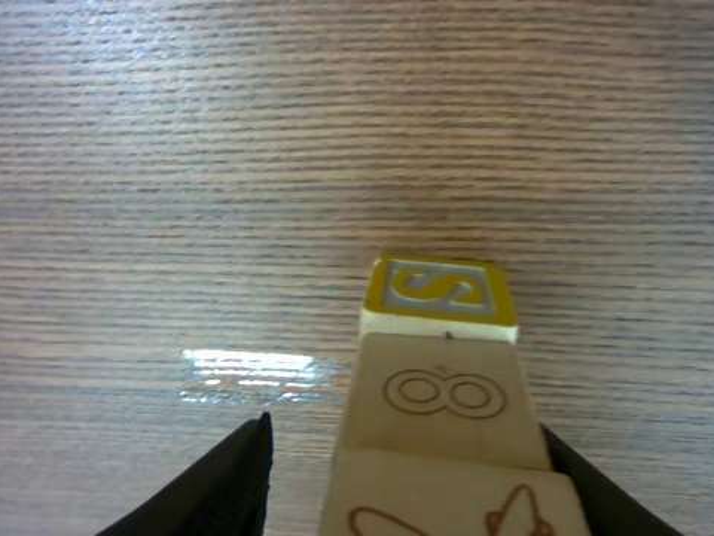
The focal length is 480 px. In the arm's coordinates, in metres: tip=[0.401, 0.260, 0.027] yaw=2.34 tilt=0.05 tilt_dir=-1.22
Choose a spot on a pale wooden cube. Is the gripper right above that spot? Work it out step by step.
Pale wooden cube: at (400, 493)
Spot straight below the gripper: (401, 343)
Offset right in the picture ≈ 0.003 m
Offset up in the picture ≈ 0.020 m (measured in the arm's xy plane; from this camera angle, the point appears below the landing spot)
Picture right, in the arm's axes = (cos(yaw), sin(yaw)) = (cos(2.34), sin(2.34)) = (-0.696, 0.718)
Picture up, in the arm's axes = (-sin(yaw), cos(yaw)) = (-0.718, -0.696)
Move = offset right · picture right + offset up · picture up = 0.003 · (-0.696, 0.718) + 0.020 · (-0.718, -0.696) = (-0.016, -0.012) m
Target = tip + move = (0.401, 0.260) + (-0.016, -0.012) = (0.385, 0.248) m
Distance to move = √((-0.016)² + (-0.012)²) = 0.02000 m
Lined up (within 0.02 m)? 0.02000 ≥ 0.02, so no
